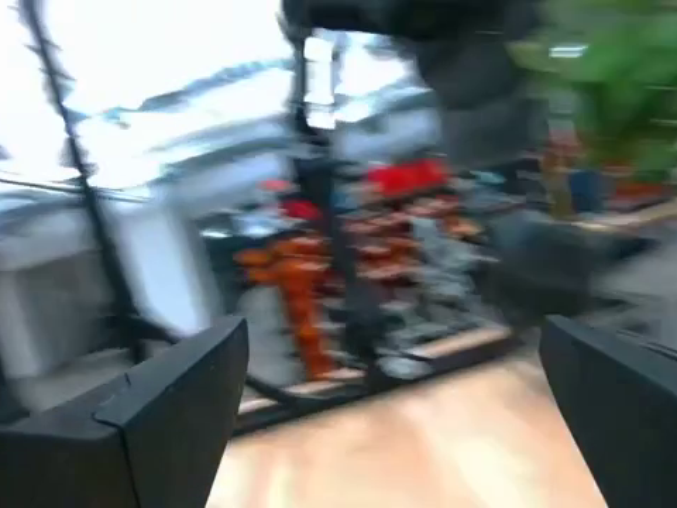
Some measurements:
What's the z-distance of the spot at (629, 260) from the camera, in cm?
301.2 centimetres
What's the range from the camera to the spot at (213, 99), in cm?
480.3 centimetres
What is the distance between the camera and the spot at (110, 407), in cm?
6.4 centimetres
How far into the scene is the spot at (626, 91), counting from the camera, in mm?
283 millimetres
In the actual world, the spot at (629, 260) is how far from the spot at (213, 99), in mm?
4085 millimetres
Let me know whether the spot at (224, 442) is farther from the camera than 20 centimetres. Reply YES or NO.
NO
